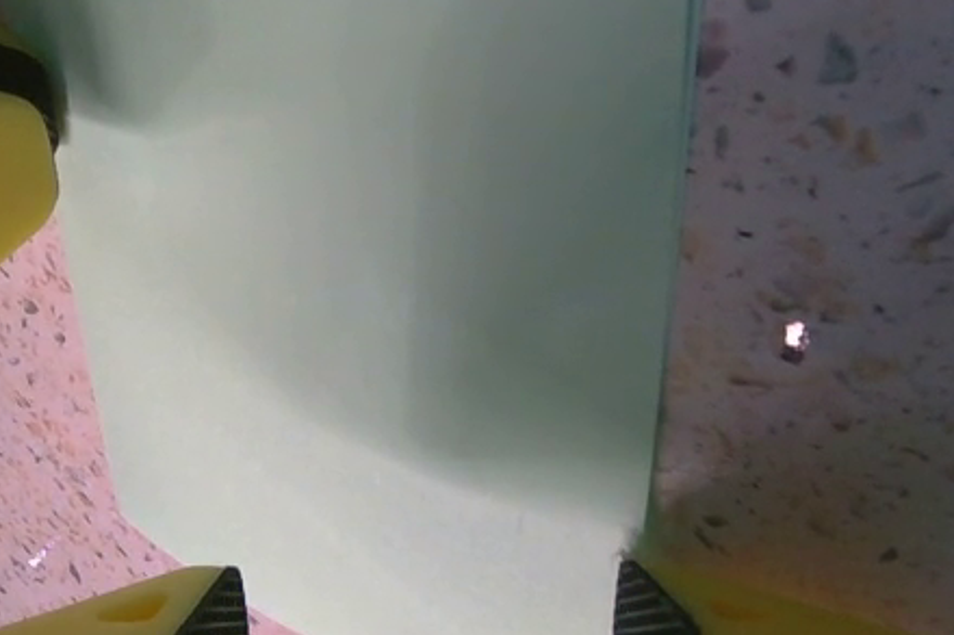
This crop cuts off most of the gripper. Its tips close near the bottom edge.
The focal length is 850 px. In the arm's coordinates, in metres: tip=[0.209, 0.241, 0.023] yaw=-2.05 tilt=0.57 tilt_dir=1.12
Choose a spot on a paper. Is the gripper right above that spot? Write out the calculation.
Paper: pixel (361, 11)
Going straight down, the gripper lands at: (503, 519)
Gap right in the picture ≈ -0.017 m
Gap up in the picture ≈ 0.060 m
Picture right, in the arm's axes = (cos(yaw), sin(yaw)) = (cos(-2.05), sin(-2.05)) = (-0.461, -0.887)
Picture up, in the arm's axes = (-sin(yaw), cos(yaw)) = (0.887, -0.461)
Move = gap right · picture right + gap up · picture up = -0.017 · (-0.461, -0.887) + 0.060 · (0.887, -0.461) = (0.061, -0.013) m
Target = tip + move = (0.209, 0.241) + (0.061, -0.013) = (0.270, 0.228) m
Distance to move = √(0.061² + (-0.013)²) = 0.062 m
Lined up (within 0.02 m)? 0.062 ≥ 0.02, so no
